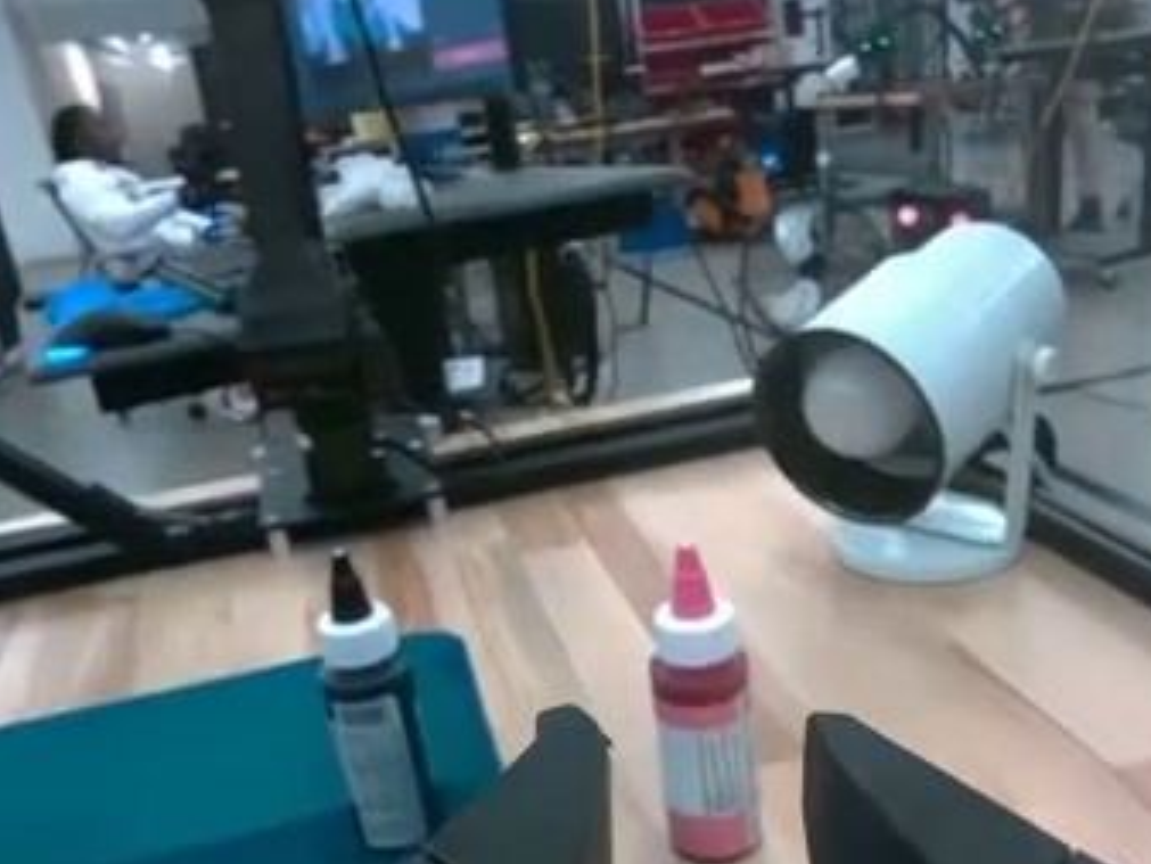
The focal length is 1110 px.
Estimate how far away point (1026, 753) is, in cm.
44.2
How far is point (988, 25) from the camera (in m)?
3.908
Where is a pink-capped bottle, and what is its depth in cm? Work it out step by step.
Pixel: (701, 664)
Edges: (658, 710), (746, 699)
Size in the image = √((746 - 658)² + (710 - 699)²) = 89 px
Actual size ≈ 3.0 cm
Depth = focal length · actual size / size in the image = 1110 · 3.0 / 89 = 37.4 cm
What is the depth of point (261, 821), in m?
0.456
